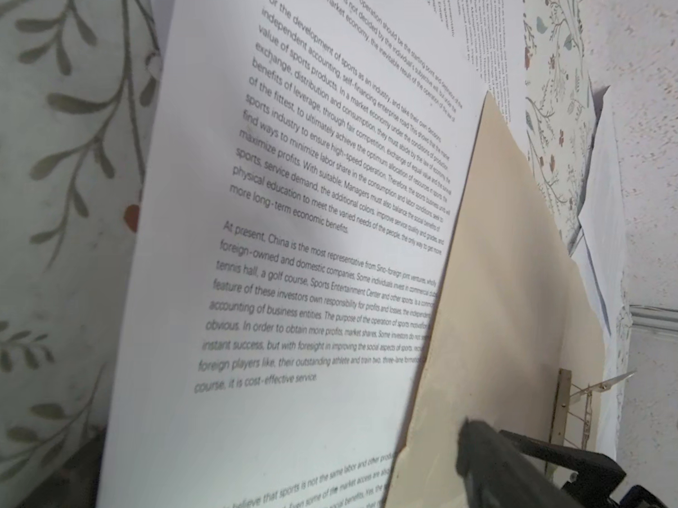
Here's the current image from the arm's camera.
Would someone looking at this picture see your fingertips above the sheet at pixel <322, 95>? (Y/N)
N

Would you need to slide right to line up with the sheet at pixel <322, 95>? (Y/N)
Y

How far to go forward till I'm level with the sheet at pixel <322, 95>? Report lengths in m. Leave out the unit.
0.087

